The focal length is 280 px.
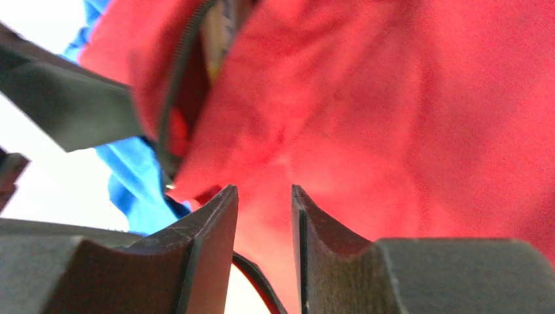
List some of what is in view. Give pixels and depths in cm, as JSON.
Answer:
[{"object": "red fabric", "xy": [393, 118], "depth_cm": 15.1}]

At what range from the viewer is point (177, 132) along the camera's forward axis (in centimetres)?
17.8

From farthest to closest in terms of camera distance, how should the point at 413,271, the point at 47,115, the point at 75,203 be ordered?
the point at 75,203
the point at 47,115
the point at 413,271

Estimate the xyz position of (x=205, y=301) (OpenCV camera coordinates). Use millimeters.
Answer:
(-20, 42, 81)

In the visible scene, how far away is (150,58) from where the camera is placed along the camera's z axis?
0.160 m

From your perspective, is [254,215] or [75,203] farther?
[75,203]

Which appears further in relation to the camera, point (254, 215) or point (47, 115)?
point (254, 215)

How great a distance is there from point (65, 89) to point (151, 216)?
425mm

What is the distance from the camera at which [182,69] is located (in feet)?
0.525

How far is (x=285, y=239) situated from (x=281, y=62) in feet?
0.410

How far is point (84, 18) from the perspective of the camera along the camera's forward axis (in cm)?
52.6

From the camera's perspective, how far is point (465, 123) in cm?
13.2

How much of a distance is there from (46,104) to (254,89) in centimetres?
11.5

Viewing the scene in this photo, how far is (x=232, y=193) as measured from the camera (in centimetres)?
13.1

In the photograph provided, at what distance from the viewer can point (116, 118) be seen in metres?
0.160

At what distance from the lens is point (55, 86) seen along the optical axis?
0.470 ft

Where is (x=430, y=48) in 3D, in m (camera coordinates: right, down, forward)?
(0.074, -0.051, 0.132)

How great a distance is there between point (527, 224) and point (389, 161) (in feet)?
0.218
